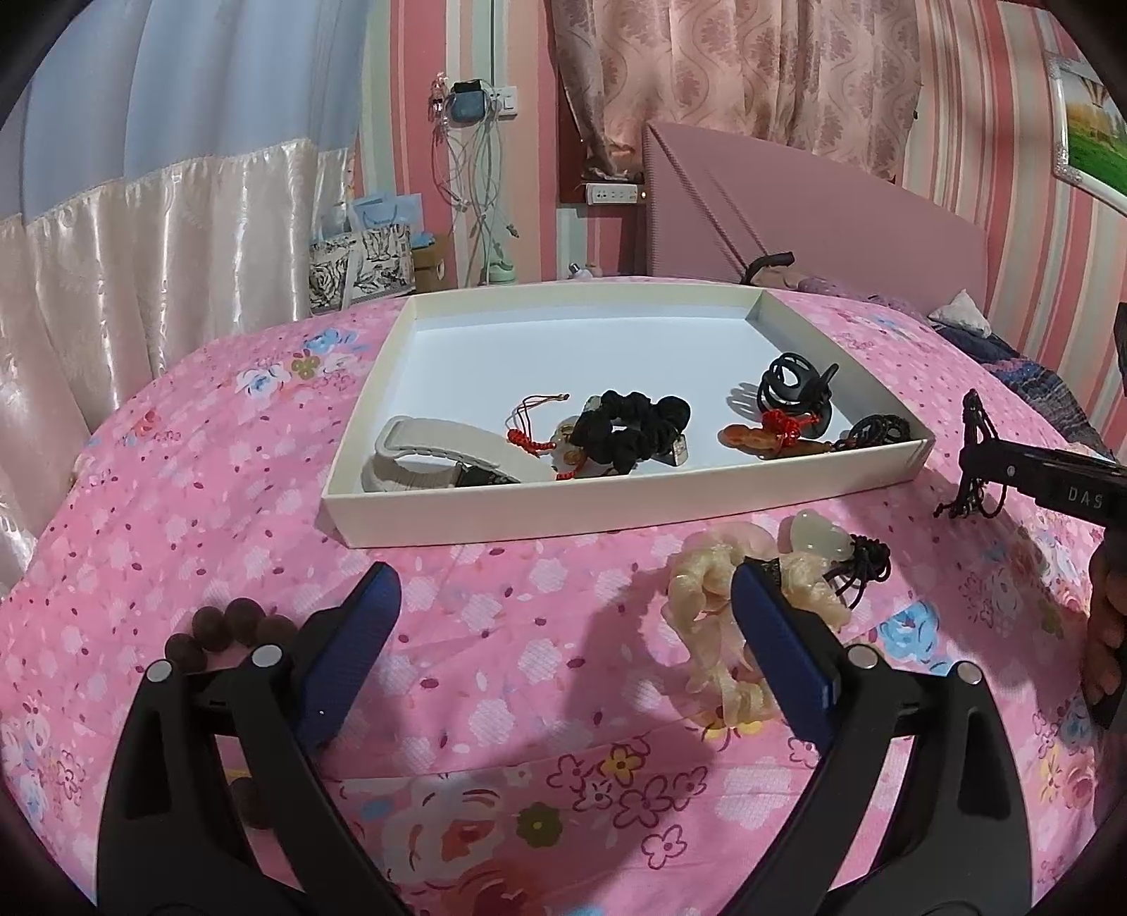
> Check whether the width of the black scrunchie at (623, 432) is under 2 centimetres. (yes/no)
no
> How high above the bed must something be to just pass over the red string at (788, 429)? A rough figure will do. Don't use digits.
two centimetres
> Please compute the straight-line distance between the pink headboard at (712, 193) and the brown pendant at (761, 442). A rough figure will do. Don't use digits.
one hundred seven centimetres
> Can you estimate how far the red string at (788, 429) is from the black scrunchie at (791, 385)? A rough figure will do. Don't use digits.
ten centimetres
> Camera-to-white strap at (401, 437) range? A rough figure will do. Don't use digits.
eighteen centimetres
